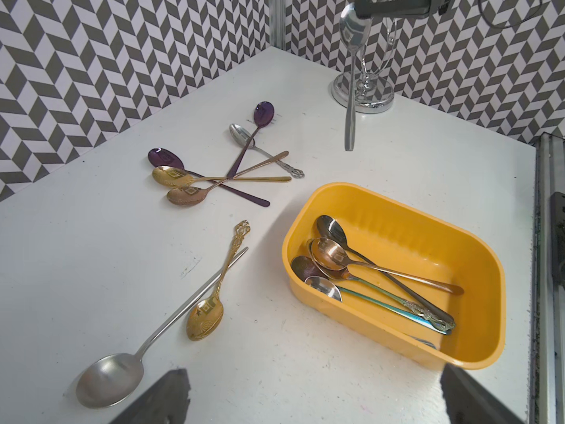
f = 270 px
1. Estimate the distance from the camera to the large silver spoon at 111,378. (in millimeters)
276
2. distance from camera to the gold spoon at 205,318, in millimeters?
298
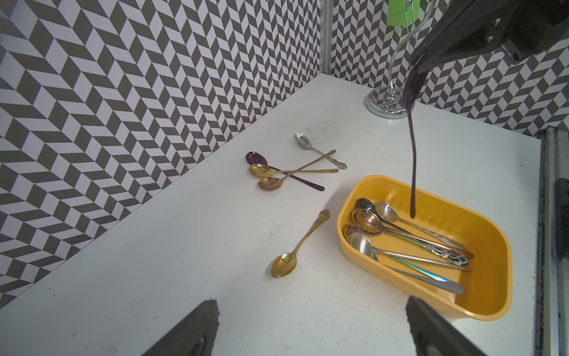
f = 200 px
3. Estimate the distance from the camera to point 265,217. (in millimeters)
415
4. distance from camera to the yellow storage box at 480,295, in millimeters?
289
